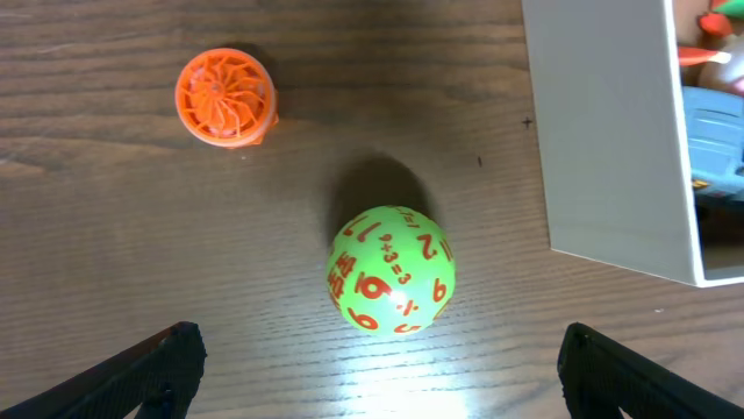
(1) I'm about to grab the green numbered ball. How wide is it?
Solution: 61 mm
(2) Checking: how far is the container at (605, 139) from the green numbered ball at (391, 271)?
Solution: 114 mm
